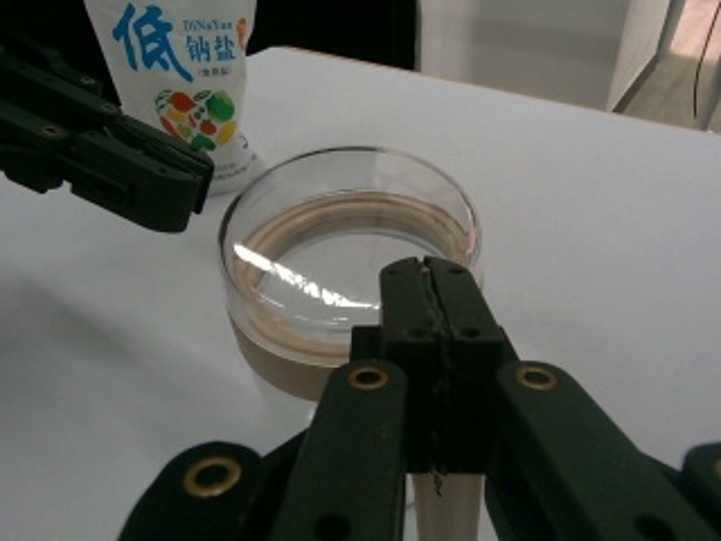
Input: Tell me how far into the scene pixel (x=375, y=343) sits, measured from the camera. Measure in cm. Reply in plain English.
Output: Pixel (x=375, y=343) sits about 9.1 cm away.
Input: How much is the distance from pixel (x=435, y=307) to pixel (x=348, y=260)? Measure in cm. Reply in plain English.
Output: About 5.9 cm.
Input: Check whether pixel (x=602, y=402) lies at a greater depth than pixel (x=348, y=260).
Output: yes
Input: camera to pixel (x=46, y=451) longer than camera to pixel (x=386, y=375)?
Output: yes
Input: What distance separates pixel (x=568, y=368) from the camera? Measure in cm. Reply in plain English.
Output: 22.8 cm, roughly.
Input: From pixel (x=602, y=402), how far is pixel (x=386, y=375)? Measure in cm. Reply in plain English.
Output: approx 18.1 cm
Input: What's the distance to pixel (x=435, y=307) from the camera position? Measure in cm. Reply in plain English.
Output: Its depth is about 9.0 cm.
